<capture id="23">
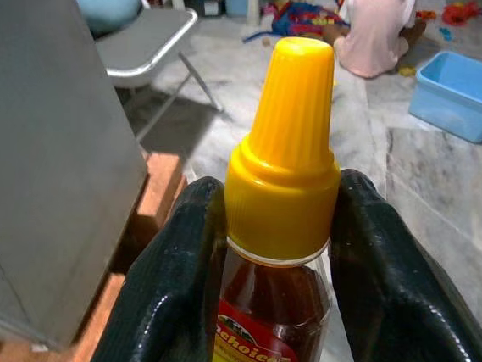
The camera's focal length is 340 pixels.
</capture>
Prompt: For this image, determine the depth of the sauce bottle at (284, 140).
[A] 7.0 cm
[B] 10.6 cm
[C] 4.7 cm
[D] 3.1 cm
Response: A

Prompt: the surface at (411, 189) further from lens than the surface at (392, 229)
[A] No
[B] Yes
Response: B

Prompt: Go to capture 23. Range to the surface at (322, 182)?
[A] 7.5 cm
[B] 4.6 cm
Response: A

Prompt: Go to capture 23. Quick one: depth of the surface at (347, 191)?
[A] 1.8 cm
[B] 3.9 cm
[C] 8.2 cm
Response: C

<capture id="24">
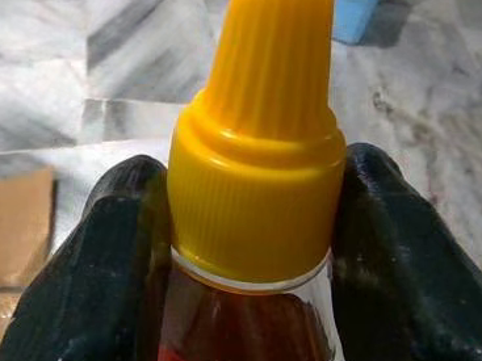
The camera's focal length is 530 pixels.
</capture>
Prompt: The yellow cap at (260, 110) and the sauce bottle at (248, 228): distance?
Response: 1.7 cm

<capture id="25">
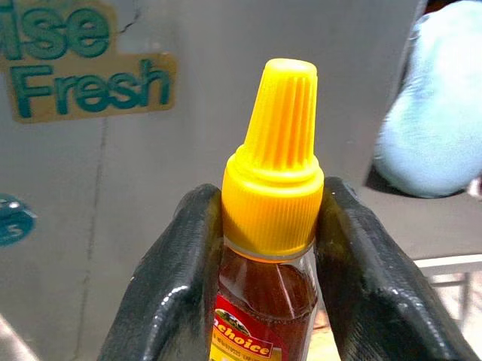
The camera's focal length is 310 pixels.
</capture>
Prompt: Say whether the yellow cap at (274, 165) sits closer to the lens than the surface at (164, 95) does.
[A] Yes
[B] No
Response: A

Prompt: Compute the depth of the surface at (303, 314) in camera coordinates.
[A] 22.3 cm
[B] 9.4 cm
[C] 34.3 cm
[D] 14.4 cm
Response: B

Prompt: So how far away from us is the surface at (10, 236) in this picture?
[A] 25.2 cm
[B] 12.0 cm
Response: A

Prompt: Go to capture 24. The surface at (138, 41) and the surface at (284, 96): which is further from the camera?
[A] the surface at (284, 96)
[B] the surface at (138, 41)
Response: B

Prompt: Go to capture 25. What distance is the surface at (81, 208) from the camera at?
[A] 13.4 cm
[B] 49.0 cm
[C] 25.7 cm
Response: C

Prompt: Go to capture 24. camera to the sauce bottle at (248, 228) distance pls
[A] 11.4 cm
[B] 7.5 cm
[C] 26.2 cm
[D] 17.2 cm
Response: B

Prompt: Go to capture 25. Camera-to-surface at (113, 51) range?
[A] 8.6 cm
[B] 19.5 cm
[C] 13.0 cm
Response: B

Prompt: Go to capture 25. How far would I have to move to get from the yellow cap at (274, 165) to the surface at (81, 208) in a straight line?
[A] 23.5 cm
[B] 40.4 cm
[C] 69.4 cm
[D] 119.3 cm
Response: A

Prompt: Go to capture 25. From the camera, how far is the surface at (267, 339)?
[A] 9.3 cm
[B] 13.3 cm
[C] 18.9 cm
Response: A

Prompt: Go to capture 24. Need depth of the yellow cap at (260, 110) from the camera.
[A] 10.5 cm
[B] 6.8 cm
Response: B

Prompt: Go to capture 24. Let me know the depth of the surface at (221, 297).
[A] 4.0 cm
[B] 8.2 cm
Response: B

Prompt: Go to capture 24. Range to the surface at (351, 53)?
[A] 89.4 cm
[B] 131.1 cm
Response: B

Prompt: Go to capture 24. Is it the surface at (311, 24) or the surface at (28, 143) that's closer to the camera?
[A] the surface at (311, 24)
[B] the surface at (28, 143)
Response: A

